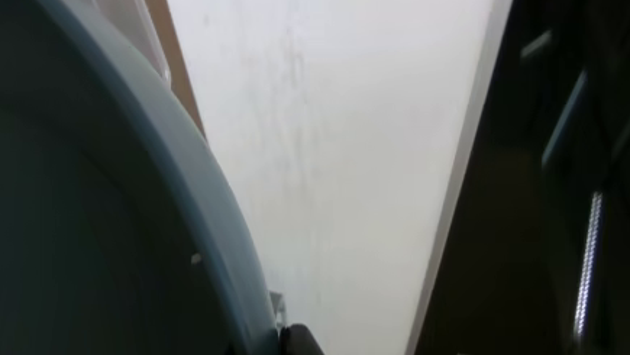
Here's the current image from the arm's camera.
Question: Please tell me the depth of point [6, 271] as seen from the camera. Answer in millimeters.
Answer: The depth is 133 mm.

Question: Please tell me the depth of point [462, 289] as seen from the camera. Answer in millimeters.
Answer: The depth is 1097 mm.

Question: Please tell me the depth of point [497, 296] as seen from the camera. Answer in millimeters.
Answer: The depth is 1116 mm.

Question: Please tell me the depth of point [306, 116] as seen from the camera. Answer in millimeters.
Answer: The depth is 637 mm.

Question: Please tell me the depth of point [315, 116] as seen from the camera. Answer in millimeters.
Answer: The depth is 635 mm.

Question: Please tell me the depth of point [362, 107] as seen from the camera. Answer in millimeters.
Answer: The depth is 615 mm.

